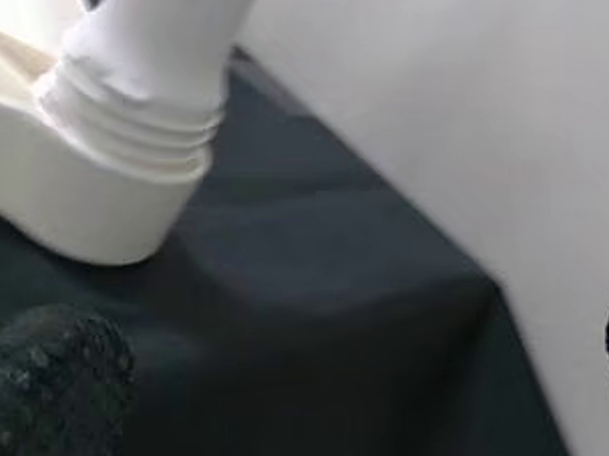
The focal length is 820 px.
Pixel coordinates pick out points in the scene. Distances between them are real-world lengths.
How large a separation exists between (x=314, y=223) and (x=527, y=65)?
0.481 feet

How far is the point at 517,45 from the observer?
1.418ft

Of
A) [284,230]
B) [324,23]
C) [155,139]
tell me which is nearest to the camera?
[155,139]

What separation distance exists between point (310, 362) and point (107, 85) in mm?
146

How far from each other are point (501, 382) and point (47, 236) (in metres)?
0.261

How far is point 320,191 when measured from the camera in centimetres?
41.4

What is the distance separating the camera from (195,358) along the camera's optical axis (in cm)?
28.1

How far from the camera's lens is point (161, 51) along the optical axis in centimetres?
25.0

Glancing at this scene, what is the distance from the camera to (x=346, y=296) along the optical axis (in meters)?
0.356

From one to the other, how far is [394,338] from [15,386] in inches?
12.48

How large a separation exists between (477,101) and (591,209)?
87 mm

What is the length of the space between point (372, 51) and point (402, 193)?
0.087 metres

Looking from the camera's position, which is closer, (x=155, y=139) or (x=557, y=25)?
(x=155, y=139)

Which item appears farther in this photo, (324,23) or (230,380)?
(324,23)

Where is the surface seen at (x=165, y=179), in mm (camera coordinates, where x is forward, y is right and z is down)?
(264, -44, -15)

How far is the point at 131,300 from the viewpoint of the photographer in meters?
0.275

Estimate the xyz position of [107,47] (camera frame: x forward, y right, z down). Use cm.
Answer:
(25.1, -5.9, -5.5)

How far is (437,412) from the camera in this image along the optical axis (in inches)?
16.66

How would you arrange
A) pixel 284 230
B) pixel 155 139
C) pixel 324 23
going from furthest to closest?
pixel 324 23
pixel 284 230
pixel 155 139

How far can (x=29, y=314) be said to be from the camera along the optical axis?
0.297ft

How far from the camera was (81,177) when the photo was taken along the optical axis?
0.835ft

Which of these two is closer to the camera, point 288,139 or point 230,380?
point 230,380

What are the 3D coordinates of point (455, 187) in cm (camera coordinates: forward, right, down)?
(45.5, 8.4, -2.2)
